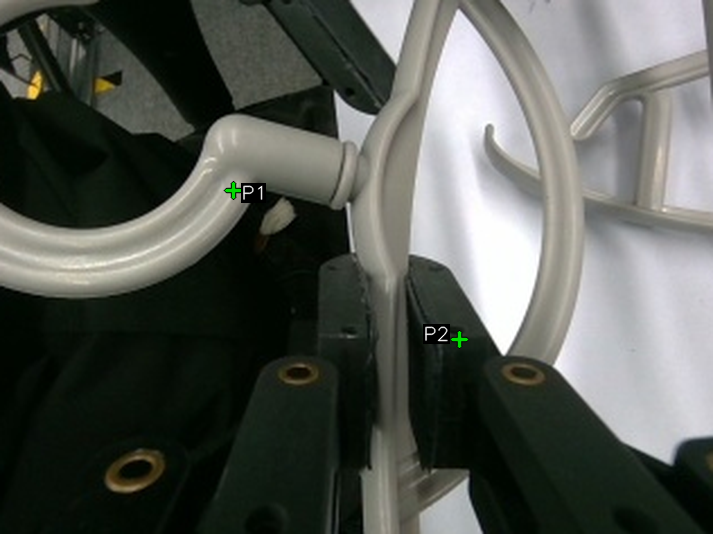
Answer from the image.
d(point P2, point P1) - 1.8 inches
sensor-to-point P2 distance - 3.0 inches
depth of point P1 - 3.3 inches
